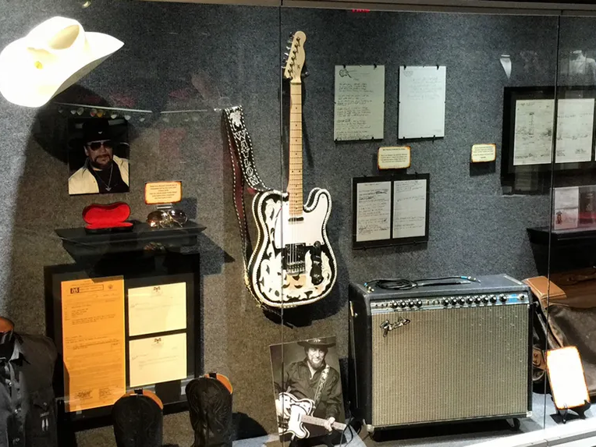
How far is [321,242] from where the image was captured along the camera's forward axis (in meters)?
2.41

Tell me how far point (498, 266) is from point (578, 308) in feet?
1.19

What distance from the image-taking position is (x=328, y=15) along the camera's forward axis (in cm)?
233

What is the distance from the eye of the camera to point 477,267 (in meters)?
2.62

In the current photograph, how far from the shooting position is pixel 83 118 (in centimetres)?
208

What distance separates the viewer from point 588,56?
8.73 feet

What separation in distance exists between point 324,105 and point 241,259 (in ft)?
1.73

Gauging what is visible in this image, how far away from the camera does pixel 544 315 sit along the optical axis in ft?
8.89

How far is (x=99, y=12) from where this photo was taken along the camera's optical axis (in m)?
2.07

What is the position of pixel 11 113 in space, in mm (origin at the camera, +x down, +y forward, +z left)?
(-284, 2026, 741)

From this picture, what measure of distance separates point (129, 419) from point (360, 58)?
1266mm

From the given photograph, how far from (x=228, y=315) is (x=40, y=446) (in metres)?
0.63

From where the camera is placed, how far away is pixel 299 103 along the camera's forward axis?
233cm

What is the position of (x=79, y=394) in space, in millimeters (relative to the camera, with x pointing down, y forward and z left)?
(474, 2172, 607)

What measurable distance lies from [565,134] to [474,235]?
0.48 metres

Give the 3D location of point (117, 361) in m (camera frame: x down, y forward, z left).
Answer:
(0.39, 2.21, 0.51)

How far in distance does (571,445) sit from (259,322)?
3.85 feet

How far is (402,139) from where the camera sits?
2.47 m
